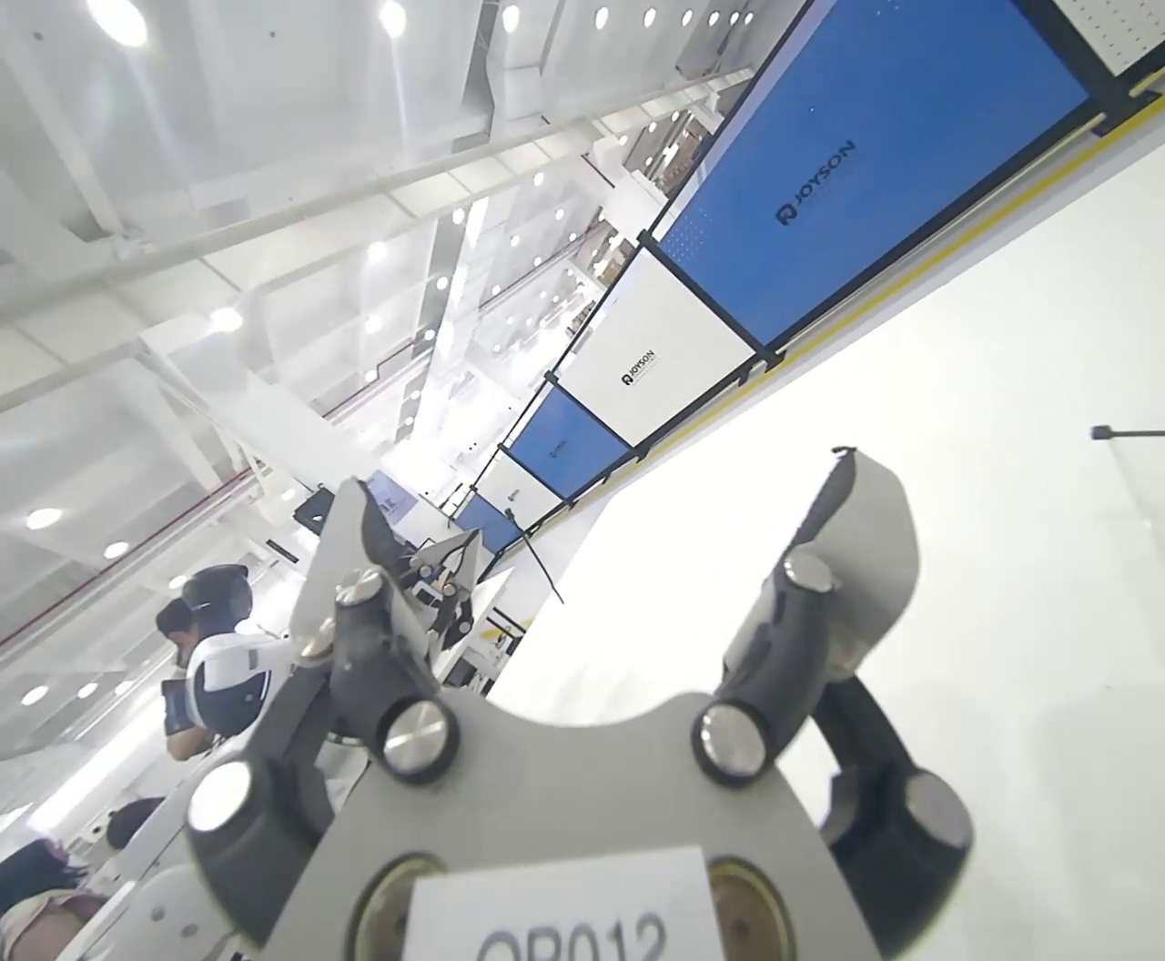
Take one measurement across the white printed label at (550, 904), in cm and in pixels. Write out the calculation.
True span ≈ 3.2 cm
Edges: (411, 904), (712, 904)
Apparent span = 712 - 411 = 301 px
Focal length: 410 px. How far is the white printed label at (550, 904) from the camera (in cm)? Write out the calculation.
Distance = focal length · true span / apparent span = 410 · 3.2 / 301 = 4.4 cm
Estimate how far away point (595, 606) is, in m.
0.544
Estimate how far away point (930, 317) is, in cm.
37.7
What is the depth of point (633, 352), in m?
2.495
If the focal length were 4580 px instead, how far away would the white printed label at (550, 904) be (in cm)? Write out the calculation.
Distance = focal length · true span / apparent span = 4580 · 3.2 / 301 = 48.7 cm
